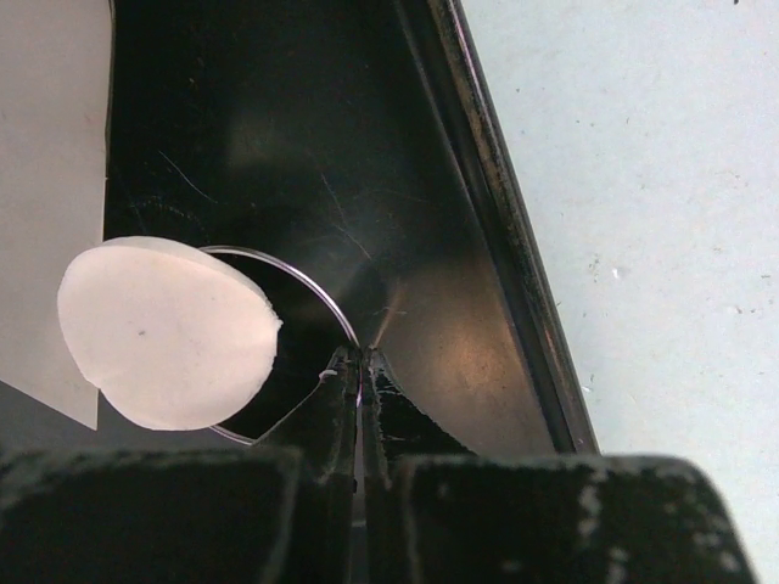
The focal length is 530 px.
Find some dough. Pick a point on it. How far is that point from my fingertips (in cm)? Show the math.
Where the fingertips would meet: pixel (363, 359), depth ≈ 14.9 cm
Dough: pixel (169, 323), depth ≈ 13.7 cm
Forward = object depth − fingertip depth = 13.7 − 14.9 = -1.2 cm
Right of the fingertips ≈ -5.0 cm
Down from the fingertips ≈ -1.1 cm
Distance = √(forward² + right² + down²) = √((-1.2)² + (-5.0)² + (-1.1)²) = 5.3 cm
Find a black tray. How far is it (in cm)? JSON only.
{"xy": [309, 102], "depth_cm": 14.8}
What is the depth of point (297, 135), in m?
0.154
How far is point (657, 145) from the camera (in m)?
0.132
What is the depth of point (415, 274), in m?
0.166
